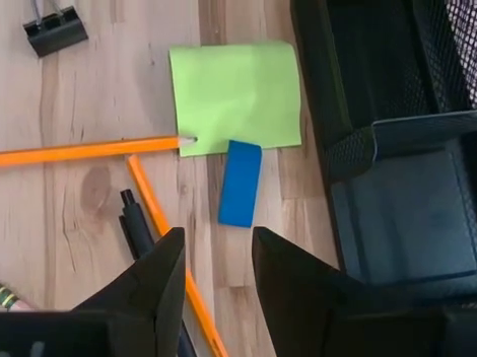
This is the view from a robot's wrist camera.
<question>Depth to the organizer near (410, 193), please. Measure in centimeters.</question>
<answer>20.4 cm</answer>
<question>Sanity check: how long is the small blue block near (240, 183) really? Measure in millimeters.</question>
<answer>49 mm</answer>
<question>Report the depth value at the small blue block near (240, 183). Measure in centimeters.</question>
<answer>19.1 cm</answer>
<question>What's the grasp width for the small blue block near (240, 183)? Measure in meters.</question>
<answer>0.021 m</answer>
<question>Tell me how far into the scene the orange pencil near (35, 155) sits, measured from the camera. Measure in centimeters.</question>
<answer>18.0 cm</answer>
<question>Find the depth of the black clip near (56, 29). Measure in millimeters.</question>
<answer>192 mm</answer>
